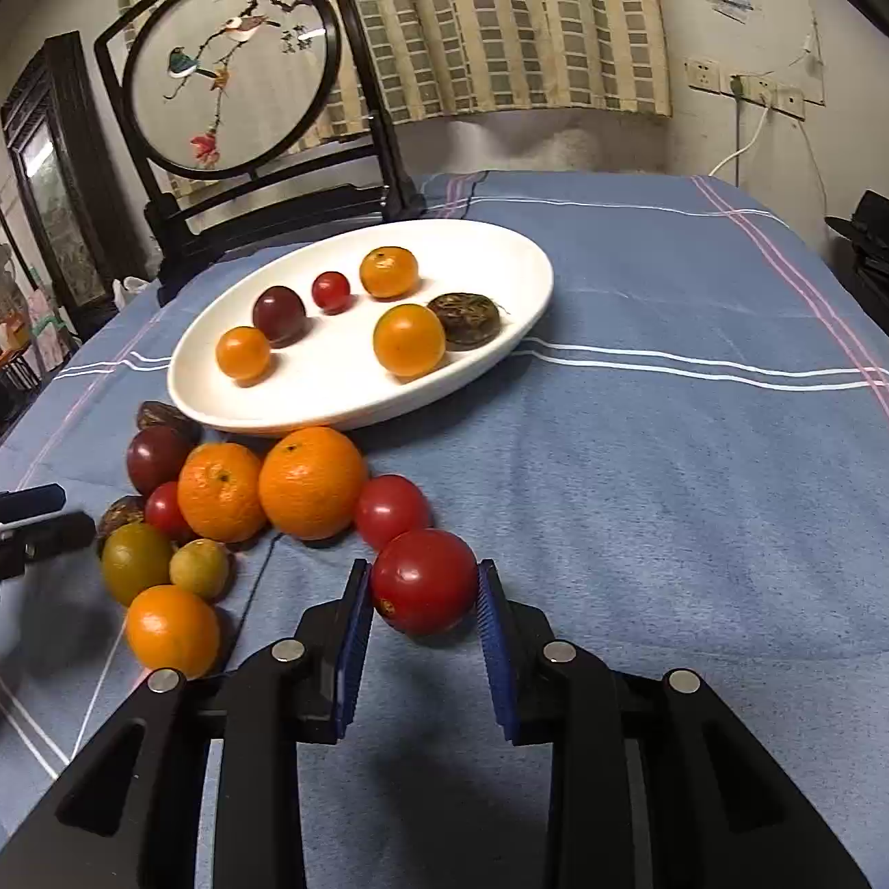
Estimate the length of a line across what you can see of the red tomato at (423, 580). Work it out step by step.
Real size ≈ 3.0 cm
Endpoints: (423, 529), (423, 634)
Size in pixels = 634 − 529 = 105 px
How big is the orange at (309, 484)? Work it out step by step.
Real size ≈ 4.3 cm
Endpoints: (291, 534), (331, 429)
Size in pixels = √((331 − 291)² + (534 − 429)²) = 112 px
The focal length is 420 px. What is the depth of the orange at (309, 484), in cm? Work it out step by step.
Distance from the camera = focal length × real size ÷ size in pixels = 420 × 4.3 ÷ 112 = 16.1 cm
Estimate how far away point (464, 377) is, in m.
0.182
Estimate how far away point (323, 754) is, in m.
0.111
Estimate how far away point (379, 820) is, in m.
0.094
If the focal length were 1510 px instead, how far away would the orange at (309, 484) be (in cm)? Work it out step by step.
Distance from the camera = focal length × real size ÷ size in pixels = 1510 × 4.3 ÷ 112 = 58.0 cm
